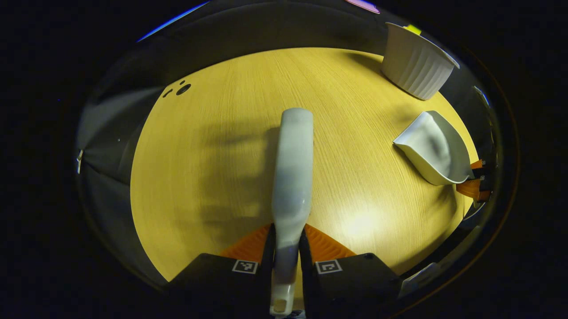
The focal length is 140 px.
Measured from the camera, the small broom at (293, 168) is one hundred nineteen millimetres away.
Looking through the camera, the wooden table at (213, 186) is about two hundred three millimetres away.
The distance of the wooden table at (213, 186) from the small broom at (293, 168) is about one hundred fifty-two millimetres.
From the viewpoint of this photo, pixel (176, 103) is two hundred ninety-one millimetres away.
The camera's distance to pixel (184, 249) is greater than its distance to pixel (322, 253) by seventy-eight millimetres.
Straight-line distance, pixel (275, 248) to pixel (208, 99): three hundred sixty-two millimetres.
